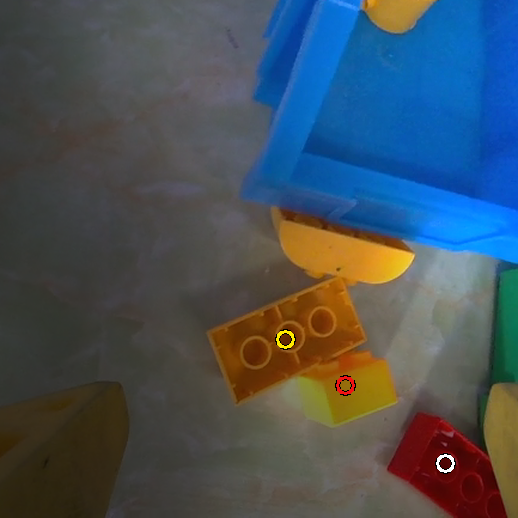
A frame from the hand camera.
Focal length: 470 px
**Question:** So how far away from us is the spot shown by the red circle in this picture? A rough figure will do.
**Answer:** Somewhere near 192 mm.

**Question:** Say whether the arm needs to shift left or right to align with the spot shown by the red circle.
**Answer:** That's right.

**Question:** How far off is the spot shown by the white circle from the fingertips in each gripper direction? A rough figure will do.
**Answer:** 64 mm right, 125 mm down and 67 mm forward in the gripper frame.

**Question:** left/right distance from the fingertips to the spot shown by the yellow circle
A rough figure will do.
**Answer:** Probably 9 mm left.

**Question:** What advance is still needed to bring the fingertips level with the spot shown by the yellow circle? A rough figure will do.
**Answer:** 85 mm in the pointing direction.

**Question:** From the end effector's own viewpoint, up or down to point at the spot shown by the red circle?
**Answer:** Down from the camera's view.

